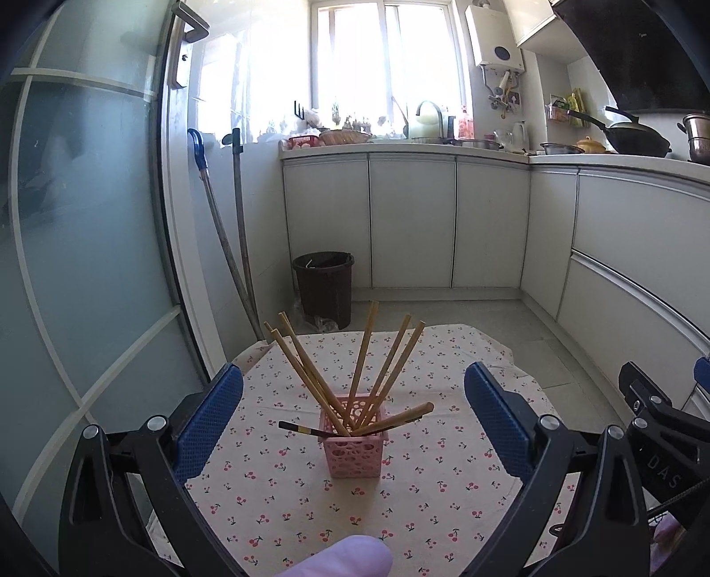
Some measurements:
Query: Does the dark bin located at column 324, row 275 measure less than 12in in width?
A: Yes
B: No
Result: A
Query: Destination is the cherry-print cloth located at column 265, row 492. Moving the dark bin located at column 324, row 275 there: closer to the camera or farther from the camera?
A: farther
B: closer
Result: B
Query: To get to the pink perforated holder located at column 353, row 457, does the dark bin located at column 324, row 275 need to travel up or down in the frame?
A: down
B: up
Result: A
